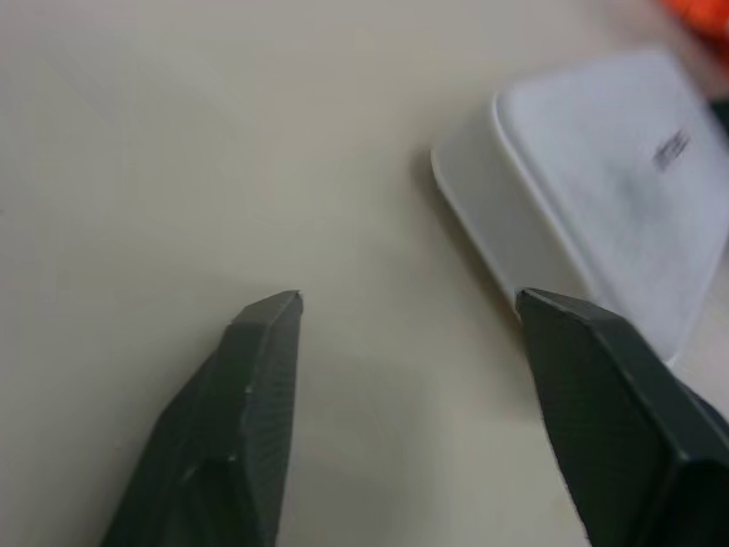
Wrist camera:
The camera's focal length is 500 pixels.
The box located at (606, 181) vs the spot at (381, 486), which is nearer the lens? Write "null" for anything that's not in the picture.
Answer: The spot at (381, 486) is the nearer one.
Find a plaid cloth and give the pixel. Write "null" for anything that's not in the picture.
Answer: null
